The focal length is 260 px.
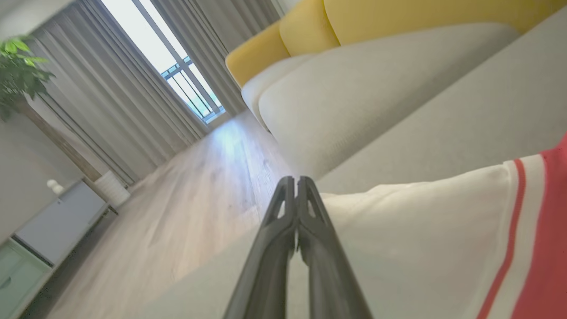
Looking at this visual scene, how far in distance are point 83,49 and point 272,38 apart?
226.8 centimetres

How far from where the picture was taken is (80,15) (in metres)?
2.891

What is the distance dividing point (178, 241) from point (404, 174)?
134.0 centimetres

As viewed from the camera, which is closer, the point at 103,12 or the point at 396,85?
the point at 396,85

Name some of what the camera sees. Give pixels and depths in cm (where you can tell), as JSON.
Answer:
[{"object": "bright window", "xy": [163, 62]}, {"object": "wood floor", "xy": [196, 188], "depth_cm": 188.0}]

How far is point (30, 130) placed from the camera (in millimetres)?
2599

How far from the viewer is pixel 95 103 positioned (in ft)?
10.468

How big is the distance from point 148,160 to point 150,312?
356.9 centimetres

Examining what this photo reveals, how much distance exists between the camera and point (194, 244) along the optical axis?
4.034 ft

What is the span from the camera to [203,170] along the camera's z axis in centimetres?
216.8

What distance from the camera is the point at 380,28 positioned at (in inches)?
41.30

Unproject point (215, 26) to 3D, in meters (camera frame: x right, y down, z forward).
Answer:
(-0.830, -1.619, 3.174)

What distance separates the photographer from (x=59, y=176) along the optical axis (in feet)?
8.487

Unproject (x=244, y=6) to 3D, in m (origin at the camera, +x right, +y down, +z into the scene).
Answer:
(-0.478, -1.873, 3.160)

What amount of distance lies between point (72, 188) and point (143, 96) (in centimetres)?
147.7

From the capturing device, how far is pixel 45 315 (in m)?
1.510

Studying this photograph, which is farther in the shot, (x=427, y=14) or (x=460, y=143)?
(x=427, y=14)

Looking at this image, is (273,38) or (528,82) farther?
(273,38)
